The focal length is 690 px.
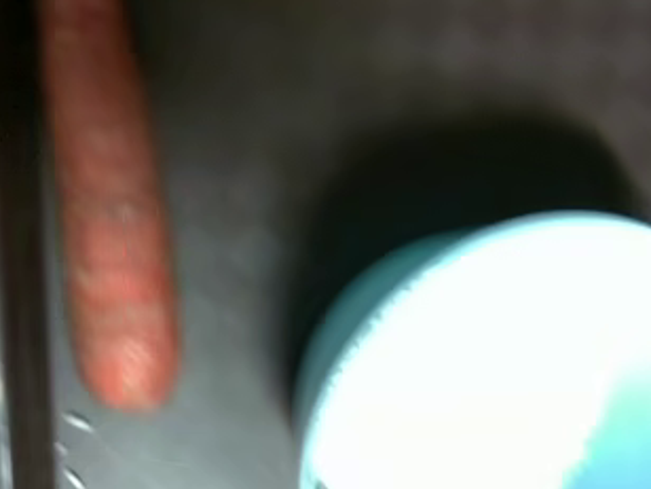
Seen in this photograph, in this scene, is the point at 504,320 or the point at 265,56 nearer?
the point at 265,56

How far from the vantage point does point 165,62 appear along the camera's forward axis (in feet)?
0.564

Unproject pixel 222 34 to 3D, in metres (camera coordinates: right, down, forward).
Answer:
(-0.026, -0.053, 0.175)

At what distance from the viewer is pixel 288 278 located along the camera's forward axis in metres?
0.192

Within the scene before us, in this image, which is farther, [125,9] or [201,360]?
[201,360]

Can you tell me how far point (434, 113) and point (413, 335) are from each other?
0.061 metres

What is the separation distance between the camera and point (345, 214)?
0.637 feet

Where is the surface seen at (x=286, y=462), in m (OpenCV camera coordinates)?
(-0.012, 0.064, 0.201)

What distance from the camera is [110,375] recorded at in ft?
0.501

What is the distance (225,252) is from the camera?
184 millimetres

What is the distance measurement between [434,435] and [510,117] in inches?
3.61

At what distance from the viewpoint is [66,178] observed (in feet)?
0.485

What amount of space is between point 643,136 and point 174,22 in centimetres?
13.9

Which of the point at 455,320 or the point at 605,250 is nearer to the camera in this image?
the point at 605,250

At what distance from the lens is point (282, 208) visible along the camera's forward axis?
188 mm

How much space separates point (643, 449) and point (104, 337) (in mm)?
154

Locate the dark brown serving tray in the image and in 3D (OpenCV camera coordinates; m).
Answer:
(466, 45), at (0.036, -0.052, 0.198)

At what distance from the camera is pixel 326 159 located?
190 millimetres
